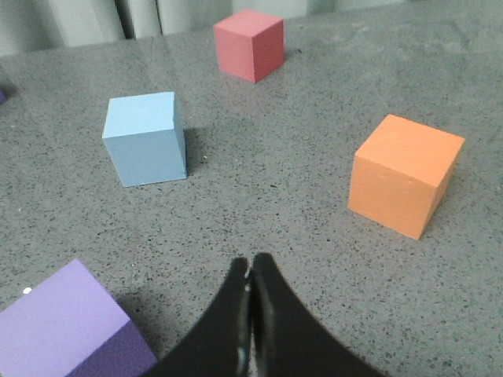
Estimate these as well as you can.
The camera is 25.4 centimetres above the countertop.
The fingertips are 14.9 centimetres off the countertop.
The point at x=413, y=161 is 6.2 centimetres above the countertop.
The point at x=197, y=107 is 0.0 centimetres above the countertop.
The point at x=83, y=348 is 6.0 centimetres above the countertop.
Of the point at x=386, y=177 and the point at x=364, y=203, the point at x=386, y=177 is higher.
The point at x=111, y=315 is 6.0 centimetres above the countertop.
